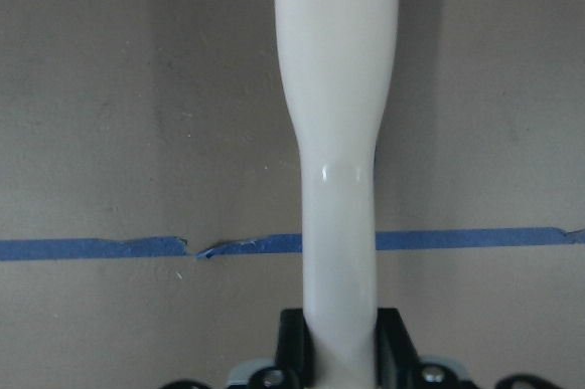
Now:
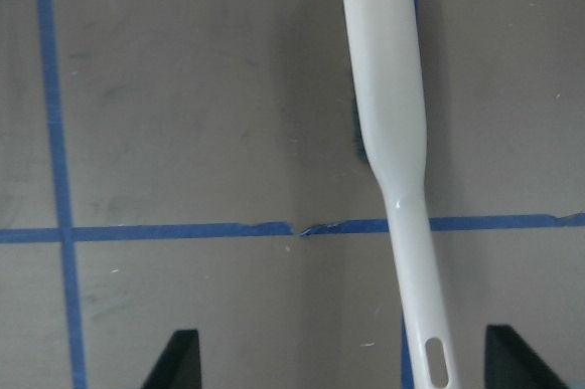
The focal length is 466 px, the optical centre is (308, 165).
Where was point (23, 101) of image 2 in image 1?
out of view
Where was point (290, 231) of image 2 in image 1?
[183, 251]
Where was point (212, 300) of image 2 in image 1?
[67, 347]
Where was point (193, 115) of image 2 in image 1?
[15, 66]
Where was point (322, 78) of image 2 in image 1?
[232, 15]
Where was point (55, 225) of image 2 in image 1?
out of view
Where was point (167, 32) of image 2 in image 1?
out of view
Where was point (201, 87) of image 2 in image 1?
[26, 21]
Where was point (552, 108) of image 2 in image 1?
[578, 77]
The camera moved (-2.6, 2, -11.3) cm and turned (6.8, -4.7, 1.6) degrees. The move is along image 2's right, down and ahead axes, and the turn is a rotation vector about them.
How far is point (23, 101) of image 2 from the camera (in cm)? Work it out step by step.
Match in image 1: out of view, so can't triangulate
Depth by eye ≈ 30.4 cm
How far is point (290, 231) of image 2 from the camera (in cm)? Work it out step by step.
Match in image 1: (183, 251)
Lens distortion: small
Corrected for the turn = (183, 251) rotated by (-6.8, 4.7, -1.6) degrees = (223, 311)
Parallax in y = 311 − 231 = 80 px
Pixels from centre = 311 − 165 = 146 px
Depth = (focal length × move down − pixels from centre × move ahead) / parallax = (466 × 2 − 146 × (-11.3)) / 80 = (932 − (-1649.8)) / 80 = 2581.8 / 80 = 32.3 cm
